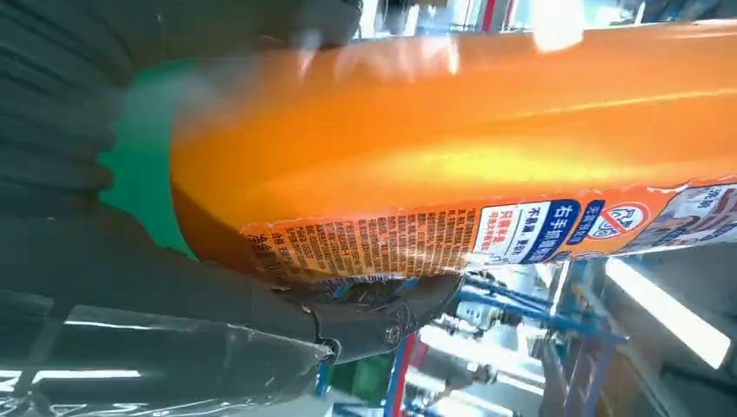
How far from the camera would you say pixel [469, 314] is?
Roughly 323.2 cm from the viewpoint.
